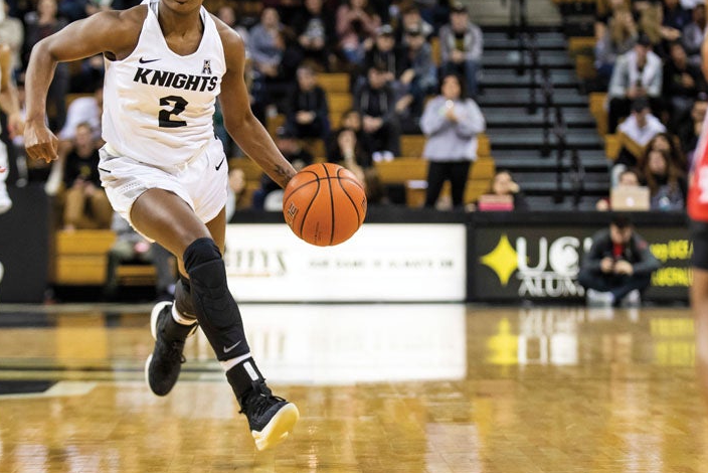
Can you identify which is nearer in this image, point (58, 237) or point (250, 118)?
point (250, 118)

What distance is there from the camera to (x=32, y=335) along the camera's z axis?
9975mm

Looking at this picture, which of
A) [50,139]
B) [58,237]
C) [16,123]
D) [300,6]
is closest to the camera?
[50,139]

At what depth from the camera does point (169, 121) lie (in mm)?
5494

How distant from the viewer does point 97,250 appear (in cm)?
1360

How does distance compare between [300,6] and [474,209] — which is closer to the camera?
[474,209]

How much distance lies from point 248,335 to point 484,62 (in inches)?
369

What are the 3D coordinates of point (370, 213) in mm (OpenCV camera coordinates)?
(160, -221, 13537)

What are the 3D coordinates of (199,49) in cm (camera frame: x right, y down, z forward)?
(-61, -74, 547)

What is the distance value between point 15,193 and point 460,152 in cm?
456

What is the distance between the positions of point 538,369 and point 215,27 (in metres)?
3.29

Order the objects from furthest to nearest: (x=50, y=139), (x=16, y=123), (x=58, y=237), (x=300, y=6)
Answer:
(x=300, y=6), (x=58, y=237), (x=16, y=123), (x=50, y=139)

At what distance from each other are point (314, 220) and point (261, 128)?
1.59ft

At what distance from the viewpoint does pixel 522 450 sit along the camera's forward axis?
204 inches

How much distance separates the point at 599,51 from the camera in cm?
1736

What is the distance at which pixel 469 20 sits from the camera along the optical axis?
18.0 meters

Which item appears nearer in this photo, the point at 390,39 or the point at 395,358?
the point at 395,358

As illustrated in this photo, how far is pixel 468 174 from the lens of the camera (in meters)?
14.6

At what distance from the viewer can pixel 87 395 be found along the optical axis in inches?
265

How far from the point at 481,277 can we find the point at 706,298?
10.8m

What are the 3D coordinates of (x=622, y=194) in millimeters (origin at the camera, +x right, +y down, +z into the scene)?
(2669, -420, 14052)

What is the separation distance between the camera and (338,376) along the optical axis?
7565 mm

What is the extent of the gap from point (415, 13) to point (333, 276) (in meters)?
4.02
